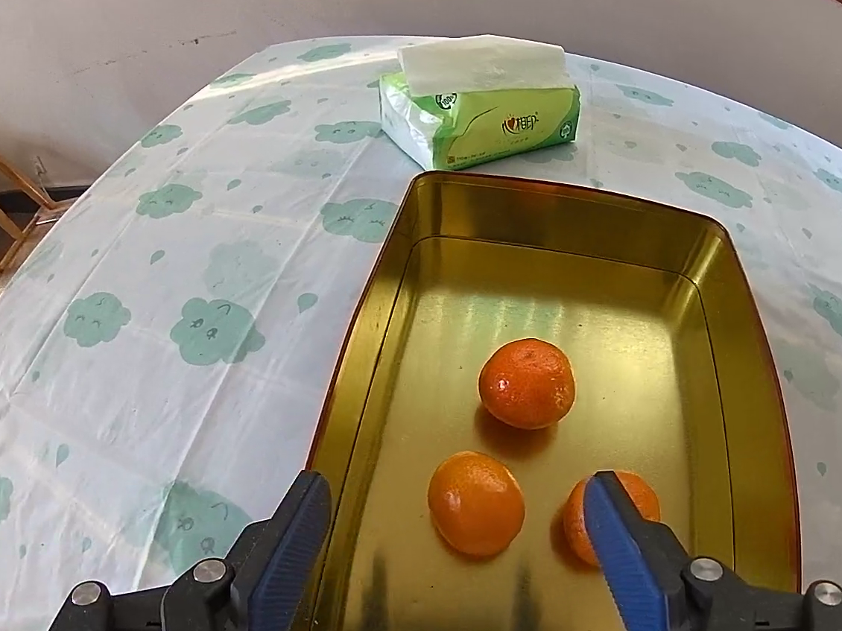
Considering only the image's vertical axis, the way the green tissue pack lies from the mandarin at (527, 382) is up.
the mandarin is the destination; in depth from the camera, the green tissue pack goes closer
